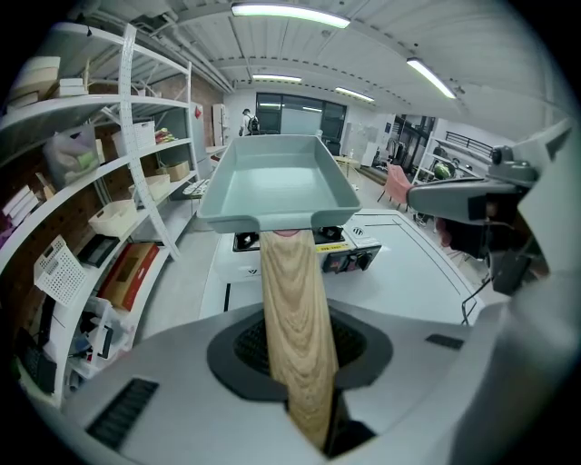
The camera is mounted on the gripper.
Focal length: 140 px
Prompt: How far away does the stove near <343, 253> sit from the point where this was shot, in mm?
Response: That's 250 millimetres.

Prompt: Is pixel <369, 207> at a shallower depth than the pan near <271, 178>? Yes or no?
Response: No

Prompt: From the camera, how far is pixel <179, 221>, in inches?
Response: It's about 54.4 inches away.

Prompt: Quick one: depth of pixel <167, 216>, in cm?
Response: About 142.2 centimetres from the camera.

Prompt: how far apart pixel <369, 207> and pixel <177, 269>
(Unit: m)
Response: Just about 3.167 metres.

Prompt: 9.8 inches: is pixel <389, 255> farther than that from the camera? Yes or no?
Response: Yes

